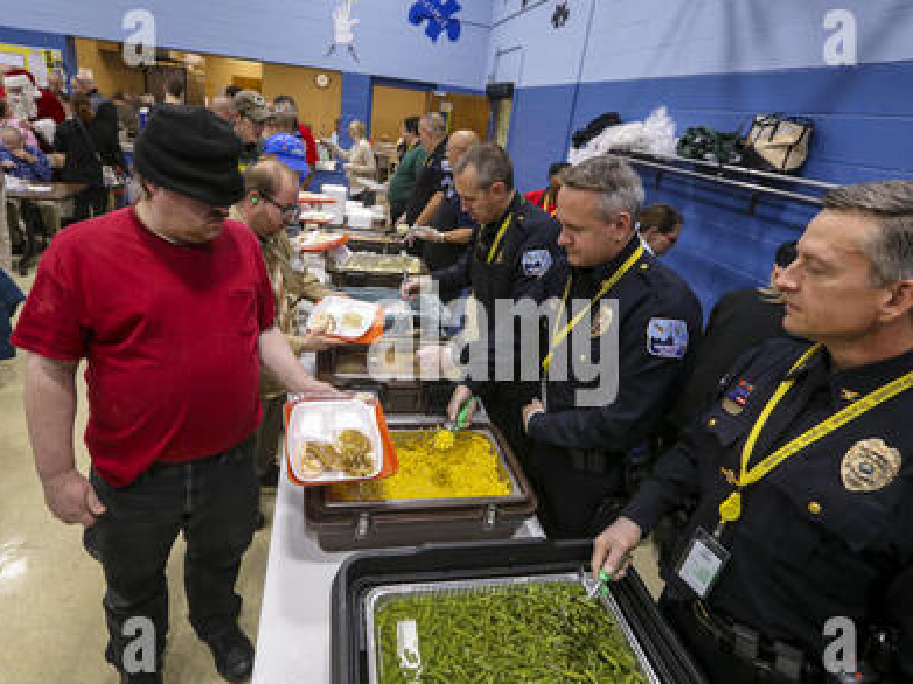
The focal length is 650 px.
Work out how far the stainless steel steam tray located at (503, 640) is from the camera's viewpoint. Answer in a sentence.

The depth of the stainless steel steam tray located at (503, 640) is 1145 mm.

Estimate the white foam plate located at (330, 430)'s real width, not how big it looks in the image. Answer in a sentence.

Measured across, the white foam plate located at (330, 430) comes to 212 mm.

Of the black knit cap located at (190, 155) and the white foam plate located at (330, 430), which is a longer way from the camera? Answer in a sentence.

Of the two, the black knit cap located at (190, 155) and the white foam plate located at (330, 430), the farther is the white foam plate.

500 mm wide hole, the black knit cap located at (190, 155) pass or not
Reply YES or NO.

YES.

